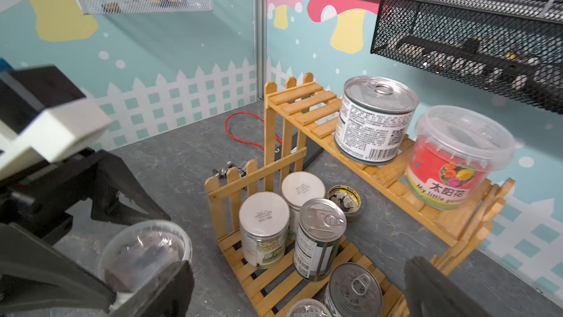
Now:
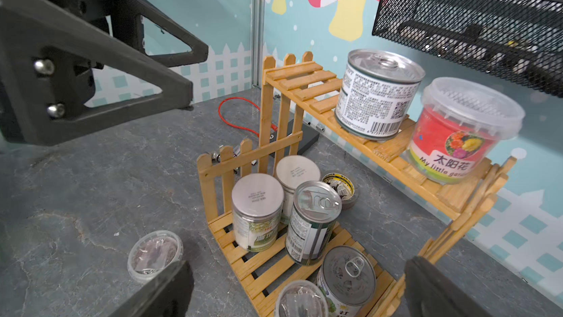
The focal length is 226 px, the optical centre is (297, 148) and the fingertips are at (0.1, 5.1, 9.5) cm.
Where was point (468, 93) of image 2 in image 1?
[461, 121]
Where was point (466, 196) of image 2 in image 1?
[464, 222]
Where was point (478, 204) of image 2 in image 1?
[474, 231]
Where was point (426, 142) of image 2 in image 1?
[421, 170]
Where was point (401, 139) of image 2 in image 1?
[400, 163]
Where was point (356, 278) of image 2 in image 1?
[363, 296]
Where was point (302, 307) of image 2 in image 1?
out of view
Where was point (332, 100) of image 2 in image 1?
[331, 124]
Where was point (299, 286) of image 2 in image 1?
[306, 304]
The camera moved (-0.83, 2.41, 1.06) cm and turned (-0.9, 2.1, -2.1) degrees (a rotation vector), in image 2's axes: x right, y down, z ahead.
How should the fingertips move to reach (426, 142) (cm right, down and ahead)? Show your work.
In image 1: (421, 170)
Lens distortion: small, but non-square pixels can throw off triangulation
Depth by eye ≈ 19.6 cm
Right of the camera = (x - centre x) × depth / focal length = (426 - 297) × 19.6 / 226 = 11.2 cm
Down from the camera = (y - centre y) × depth / focal length = (142 - 148) × 19.6 / 226 = -0.5 cm
From the fingertips = (right, down, depth) - fingertips = (11.2, -0.5, 19.6) - (0.1, 5.1, 9.5) = (11.1, -5.6, 10.1) cm
Between the fingers? no
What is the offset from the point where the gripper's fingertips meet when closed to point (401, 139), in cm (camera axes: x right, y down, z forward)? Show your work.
In image 1: (400, 163)
Lens distortion: small, but non-square pixels can throw off triangulation
Depth by eye ≈ 24.7 cm
Right of the camera = (x - centre x) × depth / focal length = (401 - 297) × 24.7 / 226 = 11.4 cm
Down from the camera = (y - centre y) × depth / focal length = (139 - 148) × 24.7 / 226 = -1.0 cm
From the fingertips = (right, down, depth) - fingertips = (11.4, -1.0, 24.7) - (0.1, 5.1, 9.5) = (11.3, -6.1, 15.2) cm
Between the fingers? no
